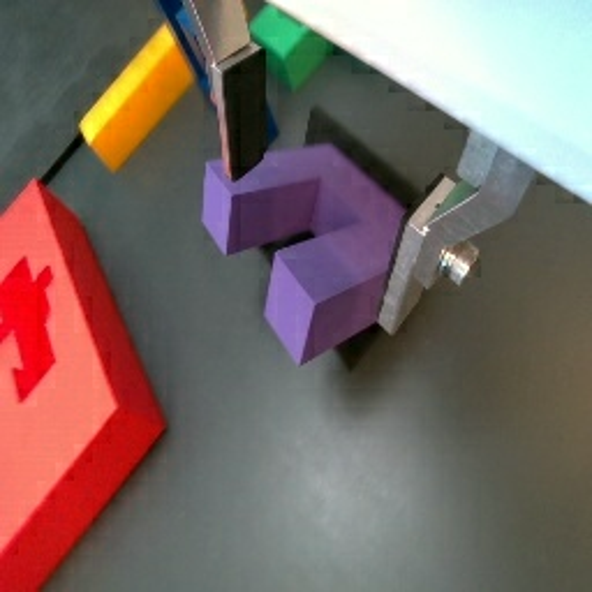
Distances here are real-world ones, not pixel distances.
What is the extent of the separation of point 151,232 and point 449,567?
30.6cm

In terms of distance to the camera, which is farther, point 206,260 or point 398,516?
point 206,260

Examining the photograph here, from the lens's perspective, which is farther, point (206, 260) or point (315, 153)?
point (206, 260)

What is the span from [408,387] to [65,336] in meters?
0.238

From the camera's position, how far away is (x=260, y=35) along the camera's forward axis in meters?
0.333

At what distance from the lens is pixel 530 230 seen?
0.224 meters

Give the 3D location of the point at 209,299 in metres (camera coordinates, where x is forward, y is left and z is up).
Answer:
(0.295, 0.065, -0.001)

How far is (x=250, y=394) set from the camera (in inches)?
10.04

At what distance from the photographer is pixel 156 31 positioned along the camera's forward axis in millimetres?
436

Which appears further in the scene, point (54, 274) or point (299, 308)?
point (54, 274)

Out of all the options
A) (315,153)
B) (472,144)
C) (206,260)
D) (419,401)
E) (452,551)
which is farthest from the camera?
(206,260)

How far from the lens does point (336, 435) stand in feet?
0.742

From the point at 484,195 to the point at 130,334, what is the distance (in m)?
0.291

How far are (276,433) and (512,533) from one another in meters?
0.136

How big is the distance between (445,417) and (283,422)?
0.100 meters

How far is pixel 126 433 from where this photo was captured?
241 millimetres

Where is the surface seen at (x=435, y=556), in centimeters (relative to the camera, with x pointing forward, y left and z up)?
(18.9, -7.7, -10.2)

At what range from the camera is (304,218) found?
9.22 inches

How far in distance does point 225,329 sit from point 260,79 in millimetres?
156

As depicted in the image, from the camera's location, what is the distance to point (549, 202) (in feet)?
0.741

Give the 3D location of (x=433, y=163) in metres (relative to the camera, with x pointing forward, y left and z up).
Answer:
(0.263, -0.105, 0.074)

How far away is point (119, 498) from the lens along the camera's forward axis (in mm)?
265

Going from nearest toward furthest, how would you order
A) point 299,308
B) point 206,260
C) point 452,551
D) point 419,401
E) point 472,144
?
point 472,144 → point 299,308 → point 452,551 → point 419,401 → point 206,260
